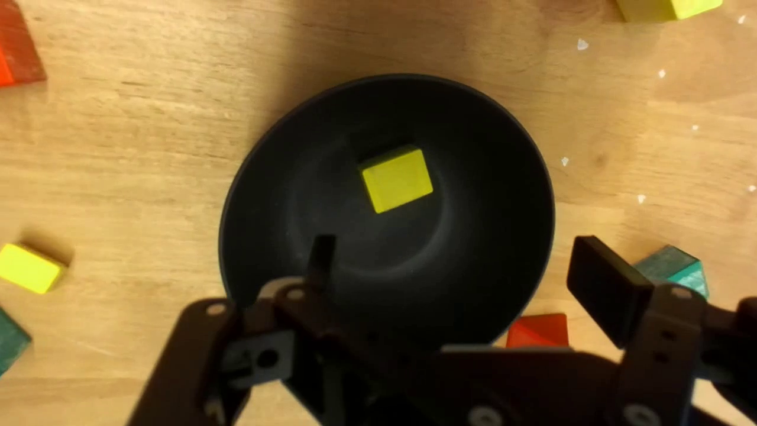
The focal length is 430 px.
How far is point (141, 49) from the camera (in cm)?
22.3
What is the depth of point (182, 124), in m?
0.239
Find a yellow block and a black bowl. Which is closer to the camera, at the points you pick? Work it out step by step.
Yellow block: at (30, 270), depth ≈ 23.5 cm
Black bowl: at (440, 262), depth ≈ 27.7 cm
Compare the depths: 23.5 < 27.7
Closer to the camera: yellow block
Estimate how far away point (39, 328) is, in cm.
26.6
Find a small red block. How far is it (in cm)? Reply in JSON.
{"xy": [540, 330], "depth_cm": 32.7}
